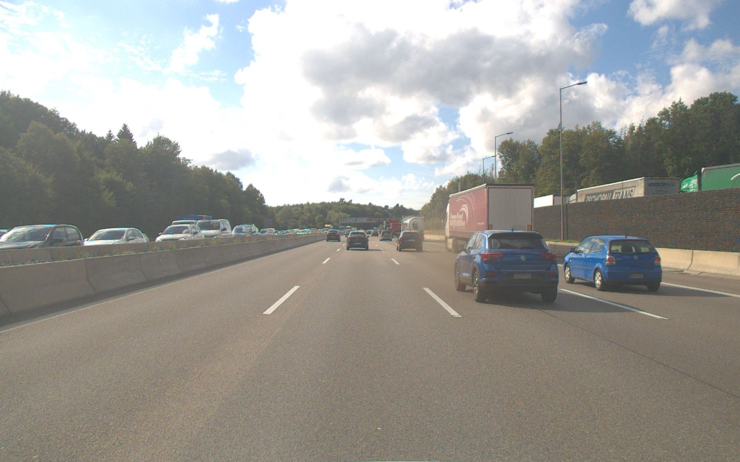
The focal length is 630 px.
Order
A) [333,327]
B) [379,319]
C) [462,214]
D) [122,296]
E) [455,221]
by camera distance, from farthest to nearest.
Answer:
1. [455,221]
2. [462,214]
3. [122,296]
4. [379,319]
5. [333,327]

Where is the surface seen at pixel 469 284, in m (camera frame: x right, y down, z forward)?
(2.37, 1.23, 15.02)

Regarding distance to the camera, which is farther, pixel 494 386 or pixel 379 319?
pixel 379 319

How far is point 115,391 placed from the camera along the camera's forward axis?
5.98 m

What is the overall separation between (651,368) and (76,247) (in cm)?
1445

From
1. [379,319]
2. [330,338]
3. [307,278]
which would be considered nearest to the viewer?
[330,338]

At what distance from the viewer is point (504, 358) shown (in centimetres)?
767

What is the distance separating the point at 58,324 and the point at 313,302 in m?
5.10

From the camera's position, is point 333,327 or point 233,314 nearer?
point 333,327

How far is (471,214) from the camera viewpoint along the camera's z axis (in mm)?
38281

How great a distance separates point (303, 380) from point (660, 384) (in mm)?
3604

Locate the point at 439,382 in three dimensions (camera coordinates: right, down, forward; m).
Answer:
(0.71, 1.47, 6.38)

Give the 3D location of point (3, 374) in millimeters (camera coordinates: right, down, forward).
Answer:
(-3846, 1435, 6669)

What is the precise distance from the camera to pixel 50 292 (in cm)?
1243

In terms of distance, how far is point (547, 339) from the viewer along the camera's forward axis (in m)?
8.89

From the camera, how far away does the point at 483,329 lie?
32.4 ft

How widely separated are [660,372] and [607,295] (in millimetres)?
8661

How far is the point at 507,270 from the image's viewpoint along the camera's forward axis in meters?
12.1

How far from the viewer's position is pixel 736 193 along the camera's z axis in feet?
92.4

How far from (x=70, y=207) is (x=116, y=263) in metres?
64.7

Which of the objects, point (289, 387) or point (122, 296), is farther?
point (122, 296)

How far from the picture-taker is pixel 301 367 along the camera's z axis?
7.07 metres

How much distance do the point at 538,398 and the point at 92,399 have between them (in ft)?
13.5
